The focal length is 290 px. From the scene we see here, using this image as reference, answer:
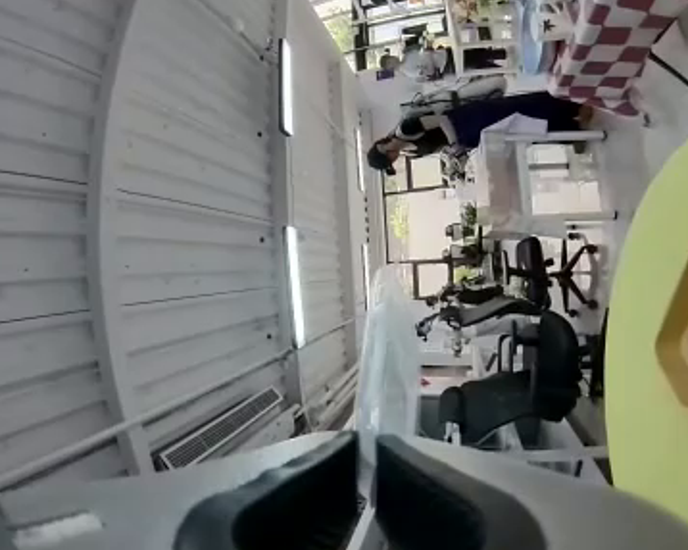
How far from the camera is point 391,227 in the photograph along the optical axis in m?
5.305

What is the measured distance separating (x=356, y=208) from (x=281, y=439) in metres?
3.923

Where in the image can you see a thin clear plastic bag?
(387, 356)

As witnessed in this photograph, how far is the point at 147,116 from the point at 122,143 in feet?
1.090

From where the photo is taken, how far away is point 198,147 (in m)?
2.387

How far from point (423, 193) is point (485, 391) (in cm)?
397.9

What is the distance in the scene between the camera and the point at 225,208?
2.705 metres

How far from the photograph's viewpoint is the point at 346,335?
5322 mm

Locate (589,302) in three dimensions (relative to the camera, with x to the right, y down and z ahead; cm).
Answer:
(177.6, 17.9, 172.2)

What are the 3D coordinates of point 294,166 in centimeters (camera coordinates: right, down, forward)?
(-68.0, -150.0, 392.5)

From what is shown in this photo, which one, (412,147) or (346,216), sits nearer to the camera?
(412,147)

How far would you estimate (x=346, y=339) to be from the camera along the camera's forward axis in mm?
5328

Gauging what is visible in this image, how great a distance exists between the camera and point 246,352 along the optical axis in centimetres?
283.8

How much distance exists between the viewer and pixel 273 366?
127.82 inches

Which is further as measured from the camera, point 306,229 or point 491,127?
point 306,229

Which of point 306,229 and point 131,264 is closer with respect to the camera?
point 131,264

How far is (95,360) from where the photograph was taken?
4.834 feet

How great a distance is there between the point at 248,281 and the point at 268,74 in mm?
2676
